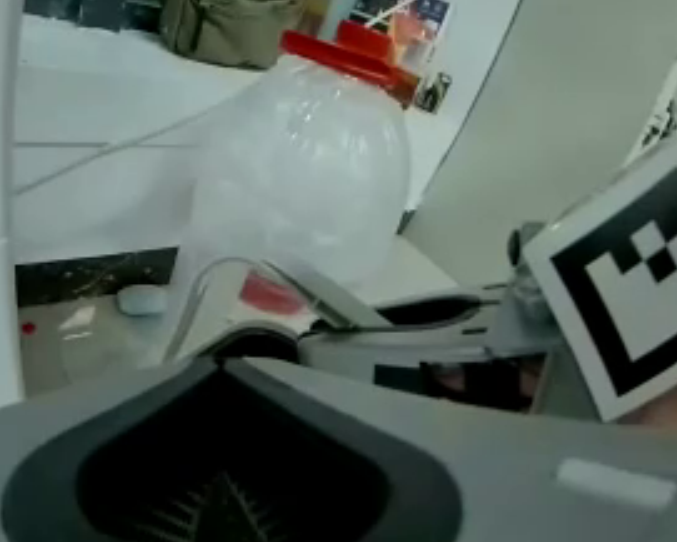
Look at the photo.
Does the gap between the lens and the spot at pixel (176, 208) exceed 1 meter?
No.
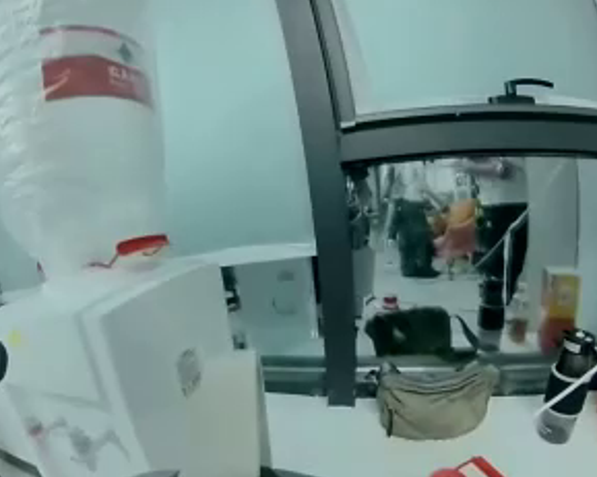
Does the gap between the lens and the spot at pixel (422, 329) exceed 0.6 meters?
Yes.
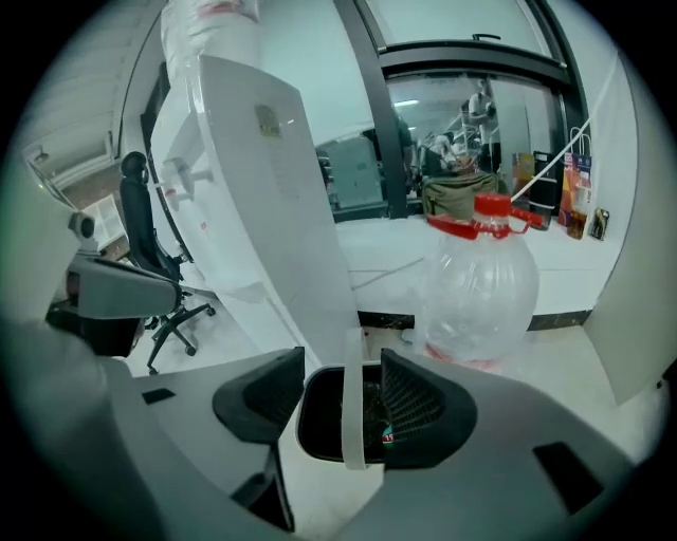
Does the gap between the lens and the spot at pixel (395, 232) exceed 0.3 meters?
Yes.
